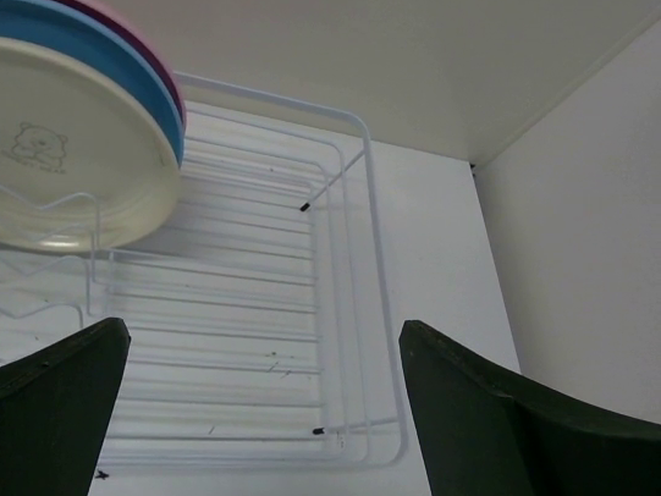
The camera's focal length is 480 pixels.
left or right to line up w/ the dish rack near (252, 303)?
In the photo, the dish rack near (252, 303) is found to the left of the gripper.
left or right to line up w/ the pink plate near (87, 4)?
In the photo, the pink plate near (87, 4) is found to the left of the gripper.
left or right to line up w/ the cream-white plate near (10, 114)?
In the photo, the cream-white plate near (10, 114) is found to the left of the gripper.
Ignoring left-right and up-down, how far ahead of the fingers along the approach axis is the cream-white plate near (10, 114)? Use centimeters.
In the gripper's forward direction, the gap from the tips to the cream-white plate near (10, 114) measures 18.8 cm.
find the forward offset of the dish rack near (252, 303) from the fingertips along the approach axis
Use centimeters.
Along where the gripper points, the separation between its tips and the dish rack near (252, 303) is 19.1 cm.
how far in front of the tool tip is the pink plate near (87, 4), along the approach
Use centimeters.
The pink plate near (87, 4) lies ahead of the gripper tips, along the gripper axis, by 22.1 cm.
